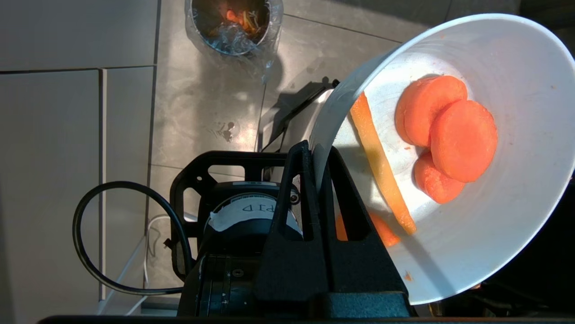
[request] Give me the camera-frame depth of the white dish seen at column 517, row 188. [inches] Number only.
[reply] 7.5
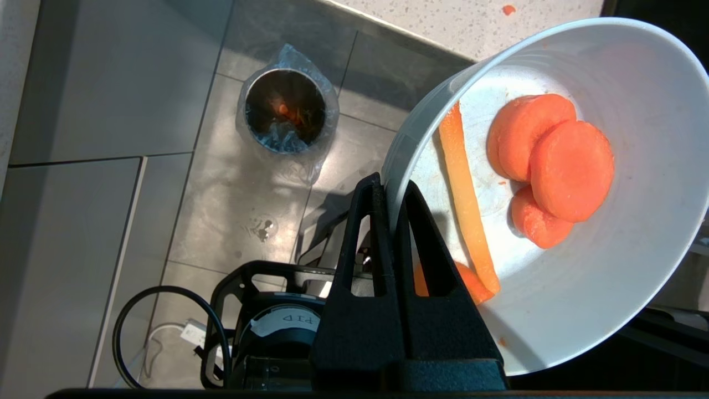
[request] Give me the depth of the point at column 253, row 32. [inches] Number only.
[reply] 39.3
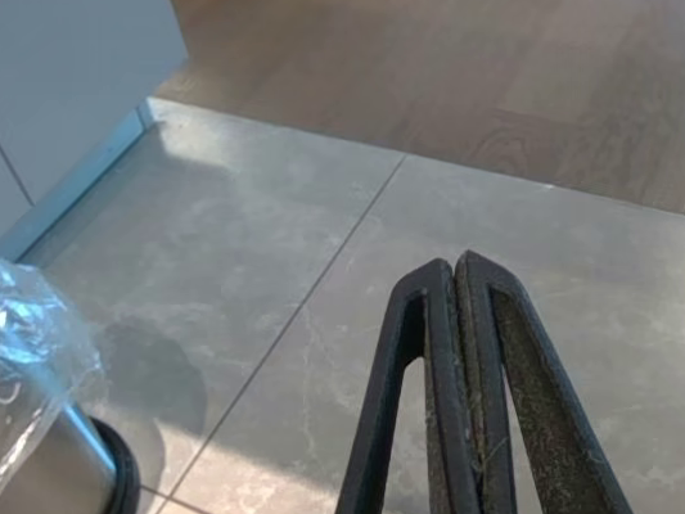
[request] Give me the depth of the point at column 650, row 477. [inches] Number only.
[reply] 29.2
